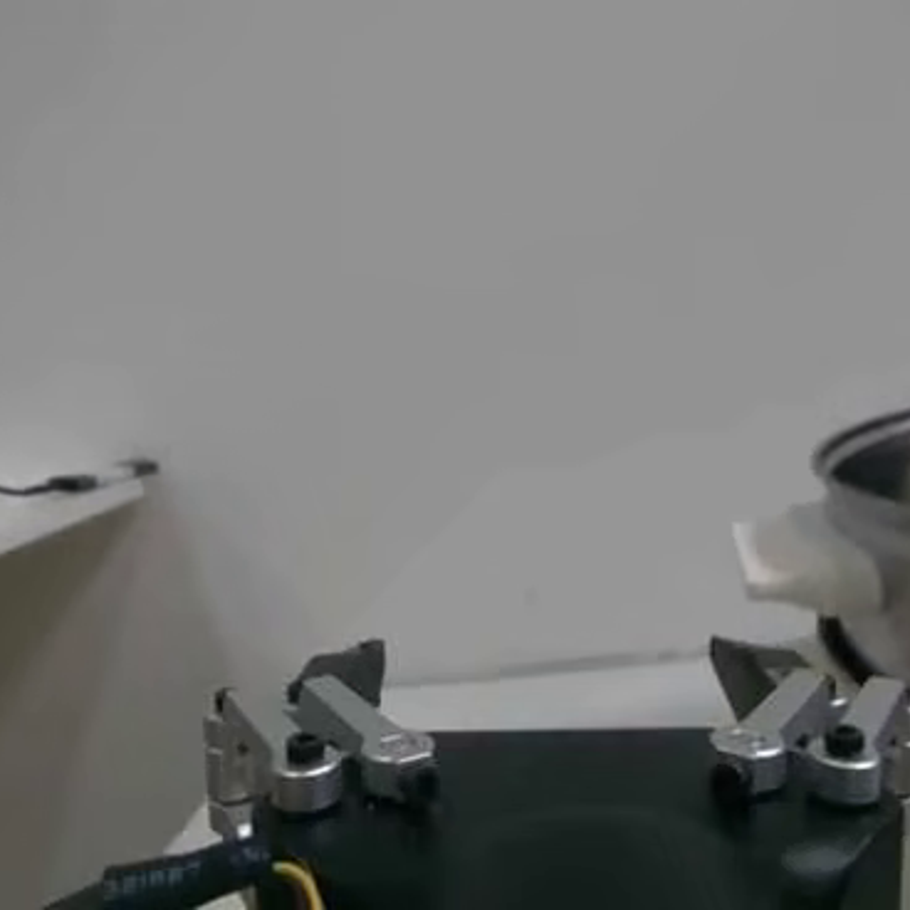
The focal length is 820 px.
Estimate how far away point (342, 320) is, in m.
0.651
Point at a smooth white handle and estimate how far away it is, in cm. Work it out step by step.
Location: (804, 567)
Endpoints: (742, 578), (863, 551)
Size in the image = sqrt((863 - 742)^2 + (578 - 551)^2) = 124 px
True size: about 4.2 cm
Depth = focal length * true size / size in the image = 820 * 4.2 / 124 = 27.8 cm
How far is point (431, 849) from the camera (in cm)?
13.6
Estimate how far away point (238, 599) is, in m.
0.705
